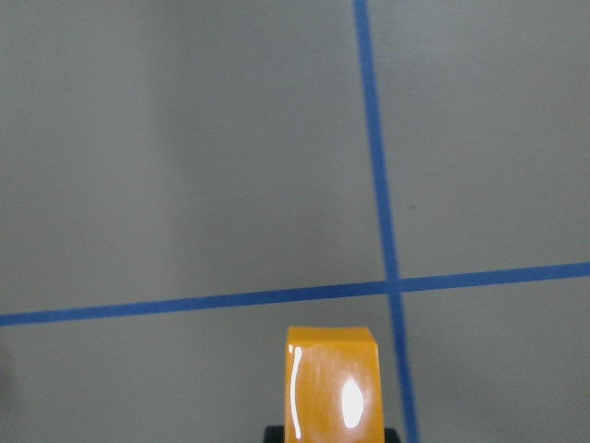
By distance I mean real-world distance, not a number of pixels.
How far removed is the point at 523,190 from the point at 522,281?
65 mm

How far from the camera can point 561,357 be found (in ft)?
1.00

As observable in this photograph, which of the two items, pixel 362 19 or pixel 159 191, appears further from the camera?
pixel 159 191

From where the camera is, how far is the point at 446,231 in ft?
1.01

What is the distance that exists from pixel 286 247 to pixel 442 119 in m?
0.15

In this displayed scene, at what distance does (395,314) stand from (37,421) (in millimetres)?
320

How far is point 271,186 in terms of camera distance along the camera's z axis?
32.6cm

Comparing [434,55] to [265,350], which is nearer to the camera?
[434,55]

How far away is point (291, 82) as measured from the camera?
1.044 feet

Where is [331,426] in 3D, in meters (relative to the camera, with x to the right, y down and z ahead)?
(0.011, 0.063, 0.130)

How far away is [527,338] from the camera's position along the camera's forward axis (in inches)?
12.06

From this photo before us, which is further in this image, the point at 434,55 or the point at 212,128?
the point at 212,128

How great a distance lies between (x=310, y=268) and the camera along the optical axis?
325 millimetres

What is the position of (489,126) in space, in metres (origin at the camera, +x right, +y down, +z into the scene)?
(0.137, -0.066, 0.300)

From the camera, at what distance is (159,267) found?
0.34 meters

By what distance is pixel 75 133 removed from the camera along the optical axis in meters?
0.35

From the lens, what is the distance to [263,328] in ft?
1.09

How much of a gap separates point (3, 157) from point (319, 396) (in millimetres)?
356

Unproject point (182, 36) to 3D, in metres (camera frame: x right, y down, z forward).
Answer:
(-0.087, -0.141, 0.328)

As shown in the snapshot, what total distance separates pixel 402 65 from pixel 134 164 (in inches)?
8.62

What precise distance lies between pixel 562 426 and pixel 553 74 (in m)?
0.25
